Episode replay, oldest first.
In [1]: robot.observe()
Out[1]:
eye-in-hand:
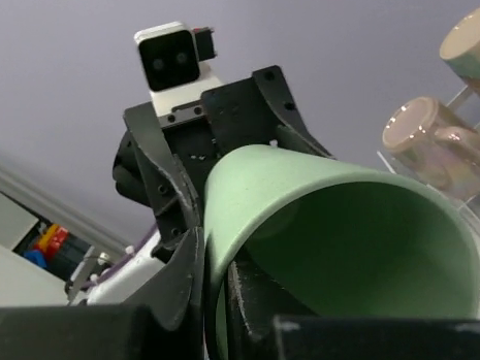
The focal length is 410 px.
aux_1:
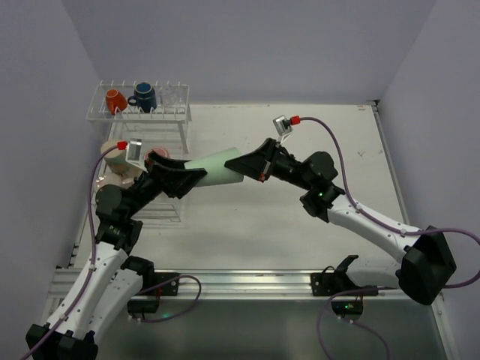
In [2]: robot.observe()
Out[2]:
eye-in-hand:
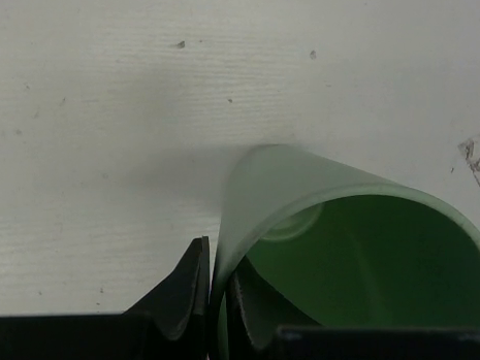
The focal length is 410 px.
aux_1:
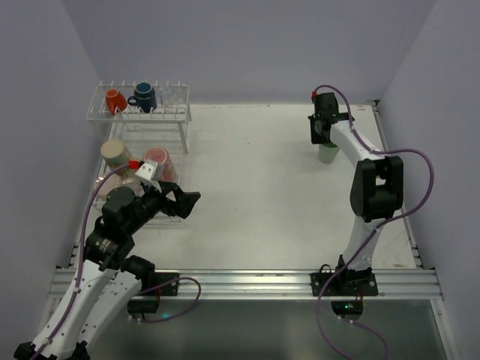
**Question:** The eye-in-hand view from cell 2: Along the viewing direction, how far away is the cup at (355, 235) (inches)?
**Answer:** It's 7.4in away.

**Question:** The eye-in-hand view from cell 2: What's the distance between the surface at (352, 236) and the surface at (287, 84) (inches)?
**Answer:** approx 3.8in

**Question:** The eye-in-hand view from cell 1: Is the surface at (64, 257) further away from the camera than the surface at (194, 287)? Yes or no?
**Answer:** yes

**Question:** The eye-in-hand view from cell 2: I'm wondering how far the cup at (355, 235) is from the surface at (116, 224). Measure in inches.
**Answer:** I'd say 5.2in.

